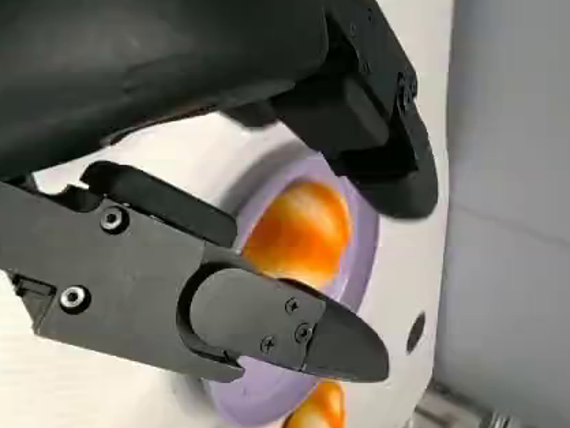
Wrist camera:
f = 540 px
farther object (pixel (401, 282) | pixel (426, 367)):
pixel (426, 367)
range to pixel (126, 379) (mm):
287
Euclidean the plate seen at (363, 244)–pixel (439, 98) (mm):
187
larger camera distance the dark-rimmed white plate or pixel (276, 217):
Not in view.
